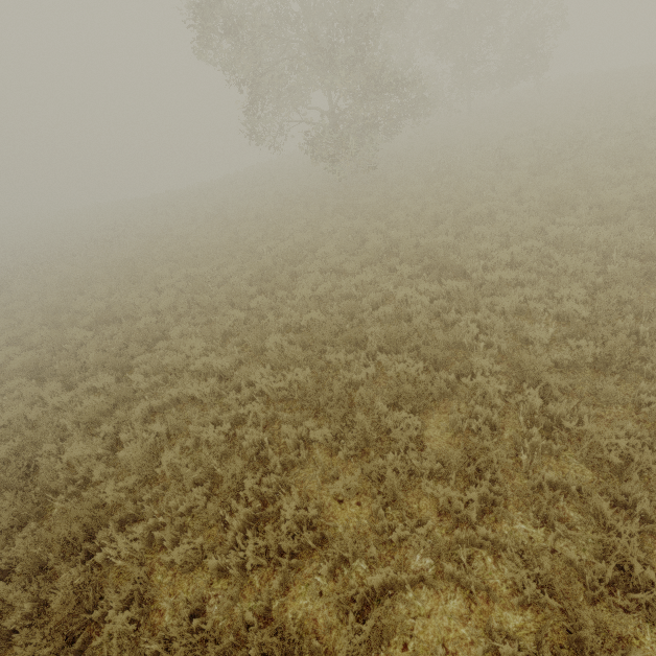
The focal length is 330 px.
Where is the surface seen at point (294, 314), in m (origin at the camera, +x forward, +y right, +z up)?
(8.19, -0.84, 0.32)

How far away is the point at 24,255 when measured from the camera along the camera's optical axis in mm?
23783

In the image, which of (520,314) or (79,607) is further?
(520,314)

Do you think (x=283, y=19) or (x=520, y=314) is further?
(x=283, y=19)

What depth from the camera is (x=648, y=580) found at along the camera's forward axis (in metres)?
3.05

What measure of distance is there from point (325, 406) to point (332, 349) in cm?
158

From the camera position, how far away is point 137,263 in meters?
15.1

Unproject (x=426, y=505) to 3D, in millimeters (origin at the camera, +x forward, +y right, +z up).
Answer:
(4384, 1293, -2324)

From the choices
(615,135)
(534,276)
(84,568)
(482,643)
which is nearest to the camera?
(482,643)

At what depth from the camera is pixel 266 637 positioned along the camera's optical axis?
10.5 ft

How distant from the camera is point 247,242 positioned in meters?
14.2

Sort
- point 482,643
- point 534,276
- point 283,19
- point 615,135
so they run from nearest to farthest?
point 482,643 < point 534,276 < point 615,135 < point 283,19

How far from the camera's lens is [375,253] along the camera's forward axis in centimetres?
998

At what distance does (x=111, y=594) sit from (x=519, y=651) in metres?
4.64

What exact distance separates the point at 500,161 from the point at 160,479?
650 inches

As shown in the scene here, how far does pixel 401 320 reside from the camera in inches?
307

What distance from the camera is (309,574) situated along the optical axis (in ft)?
13.3

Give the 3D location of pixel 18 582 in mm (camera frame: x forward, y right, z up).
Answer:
(4583, -4273, -3508)

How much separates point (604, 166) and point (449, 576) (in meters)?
14.1

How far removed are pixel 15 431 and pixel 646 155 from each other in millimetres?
18843

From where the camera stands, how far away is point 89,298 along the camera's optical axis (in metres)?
13.7
